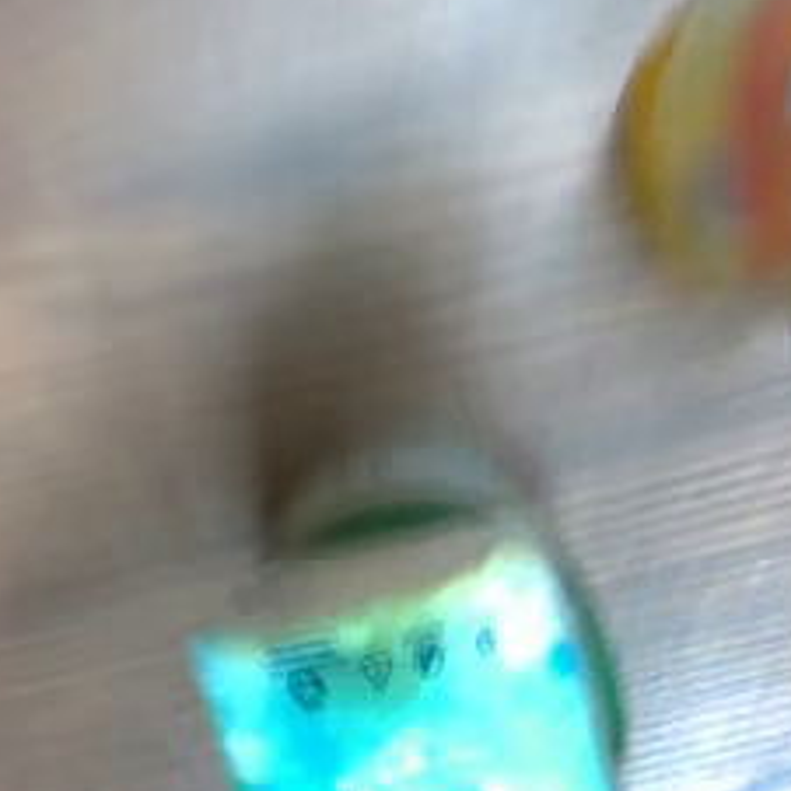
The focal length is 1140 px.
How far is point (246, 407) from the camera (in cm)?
27.5
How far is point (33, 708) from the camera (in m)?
0.28
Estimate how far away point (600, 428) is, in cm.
27.1
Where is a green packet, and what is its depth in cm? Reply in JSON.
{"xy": [411, 694], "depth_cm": 16.3}
